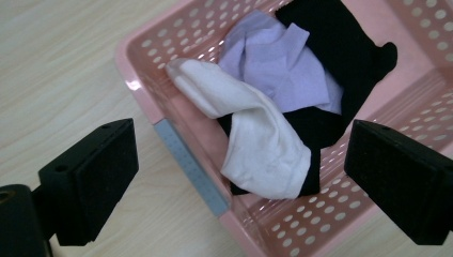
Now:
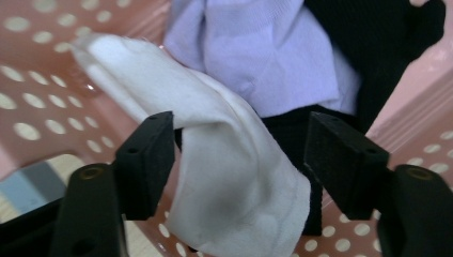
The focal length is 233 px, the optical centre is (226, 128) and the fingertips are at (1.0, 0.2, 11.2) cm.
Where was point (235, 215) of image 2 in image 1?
[265, 162]
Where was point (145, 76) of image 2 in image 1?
[212, 82]
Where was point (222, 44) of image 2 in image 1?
[256, 66]
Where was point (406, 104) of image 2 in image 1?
[378, 109]
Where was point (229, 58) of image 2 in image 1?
[259, 75]
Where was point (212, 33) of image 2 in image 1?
[249, 60]
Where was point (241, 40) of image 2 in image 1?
[267, 64]
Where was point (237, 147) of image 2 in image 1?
[266, 123]
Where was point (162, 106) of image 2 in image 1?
[224, 98]
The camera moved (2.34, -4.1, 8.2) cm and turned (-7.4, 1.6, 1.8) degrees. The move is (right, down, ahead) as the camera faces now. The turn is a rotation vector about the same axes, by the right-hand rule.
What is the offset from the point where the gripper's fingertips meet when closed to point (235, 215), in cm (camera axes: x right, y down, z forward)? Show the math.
Match in image 1: (265, 162)
Lens distortion: small
Corrected for the turn = (265, 162) rotated by (7.4, -1.6, -1.8) degrees = (259, 130)
Shift in y = 130 - 215 = -85 px
Pixels from centre = 130 - 128 = 2 px
Depth = (focal length × move down - pixels from centre × move ahead) / shift = (233 × (-4.1) - 2 × 8.2) / (-85) = (-955.3 - 16.4) / (-85) = -971.7 / (-85) = 11.4 cm
Right of the camera = (x - centre x) × depth / focal length = (235 - 226) × 11.4 / 233 = 0.4 cm
Down from the camera = (y - centre y) × depth / focal length = (215 - 128) × 11.4 / 233 = 4.3 cm
From the fingertips = (right, down, depth) - fingertips = (0.4, 4.3, 11.4) - (1.0, 0.2, 11.2) = (-0.6, 4.1, 0.2) cm
Would the fingertips close on that exact spot? no
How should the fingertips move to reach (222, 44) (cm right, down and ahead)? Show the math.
Match in image 1: (256, 66)
Lens distortion: small
Corrected for the turn = (256, 66) rotated by (7.4, -1.6, -1.8) degrees = (248, 32)
Shift in x = 248 - 222 = 26 px
Pixels from centre = 248 - 226 = 22 px
Depth = (focal length × move right - pixels from centre × move ahead) / shift = (233 × 2.34 - 22 × 8.2) / 26 = (545.22 - 180.4) / 26 = 364.82 / 26 = 14.0 cm
Right of the camera = (x - centre x) × depth / focal length = (222 - 226) × 14.0 / 233 = -0.2 cm
Down from the camera = (y - centre y) × depth / focal length = (44 - 128) × 14.0 / 233 = -5.0 cm
From the fingertips = (right, down, depth) - fingertips = (-0.2, -5.0, 14.0) - (1.0, 0.2, 11.2) = (-1.2, -5.2, 2.8) cm
Would the fingertips close on that exact spot? no
